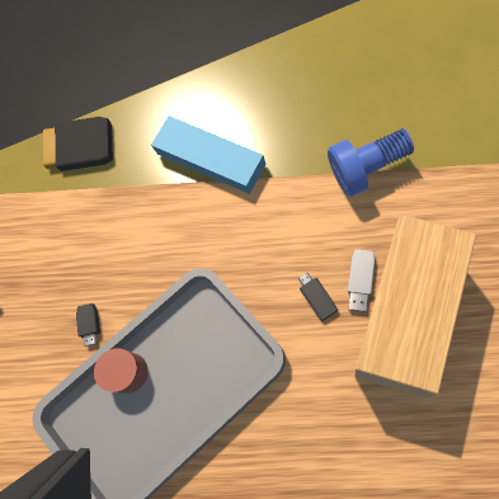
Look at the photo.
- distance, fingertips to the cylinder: 25 centimeters
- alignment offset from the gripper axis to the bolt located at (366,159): right by 3 centimeters; up by 9 centimeters
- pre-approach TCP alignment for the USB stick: right by 3 centimeters; up by 1 centimeter
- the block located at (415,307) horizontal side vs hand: right
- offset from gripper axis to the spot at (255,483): left by 4 centimeters; down by 11 centimeters
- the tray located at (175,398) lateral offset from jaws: left by 9 centimeters
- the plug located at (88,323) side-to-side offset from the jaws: left by 16 centimeters
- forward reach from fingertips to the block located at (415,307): 19 centimeters
